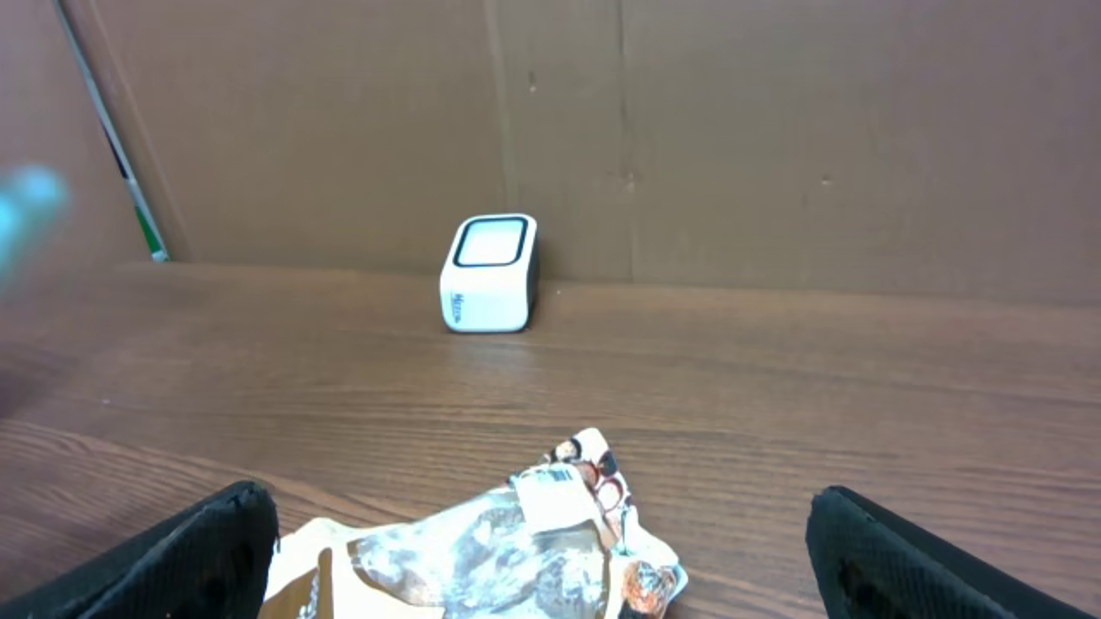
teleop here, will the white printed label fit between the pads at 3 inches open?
Yes

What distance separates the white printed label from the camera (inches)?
12.2

